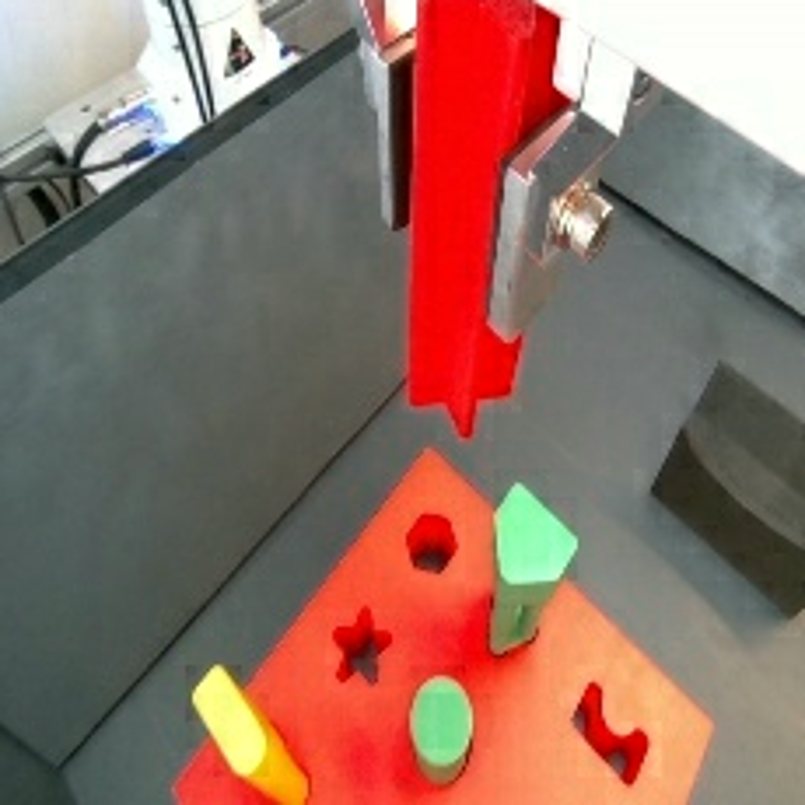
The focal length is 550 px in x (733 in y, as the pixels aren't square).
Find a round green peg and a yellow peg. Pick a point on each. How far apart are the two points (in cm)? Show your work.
Round green peg: pixel (442, 722), depth ≈ 28.6 cm
Yellow peg: pixel (250, 743), depth ≈ 23.8 cm
Gap in the image plane ≈ 8.7 cm
Depth gap = 28.6 - 23.8 = 4.8 cm
Straight-line distance = sqrt(gap in the image plane^2 + depth gap^2) = sqrt(8.7^2 + 4.8^2) = 9.9 cm
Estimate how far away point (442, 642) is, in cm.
35.4
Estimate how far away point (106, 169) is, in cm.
59.0
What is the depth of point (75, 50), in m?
0.752
